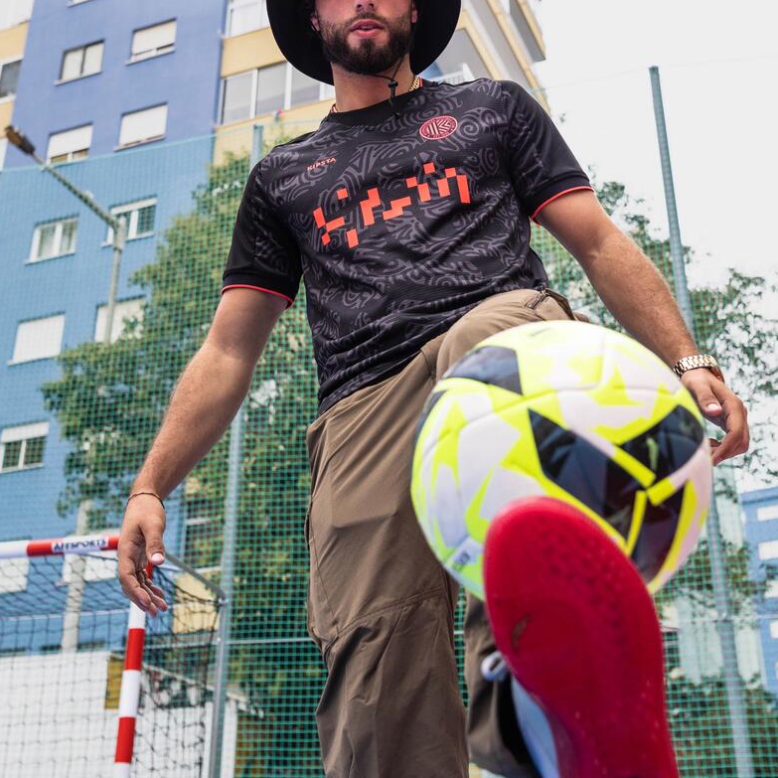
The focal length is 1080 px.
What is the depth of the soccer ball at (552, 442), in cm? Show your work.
Endpoints: (411, 466), (713, 466)
Physical span ≈ 31.0 cm
Apparent span = 713 - 411 = 302 px
Distance from the camera = focal length * physical span / apparent span = 1080 * 31.0 / 302 = 110.9 cm
